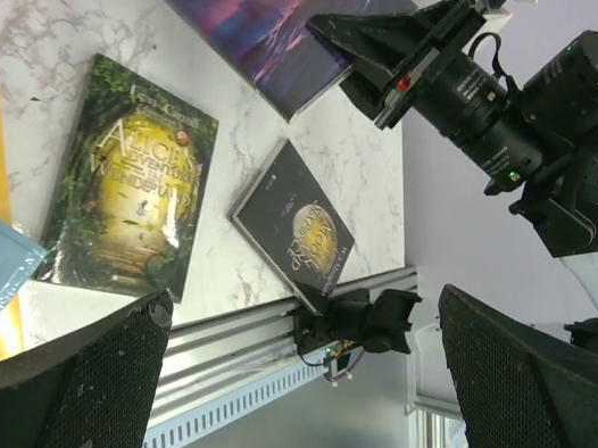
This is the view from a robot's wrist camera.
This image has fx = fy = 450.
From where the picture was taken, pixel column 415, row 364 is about 0.94 m away.
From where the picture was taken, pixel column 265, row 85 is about 0.37 m away.
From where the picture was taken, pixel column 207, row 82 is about 0.53 m away.
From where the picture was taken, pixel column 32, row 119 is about 0.39 m away.
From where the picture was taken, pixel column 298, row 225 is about 0.62 m away.
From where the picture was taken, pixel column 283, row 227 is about 0.60 m away.
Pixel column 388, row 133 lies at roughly 0.87 m from the camera.
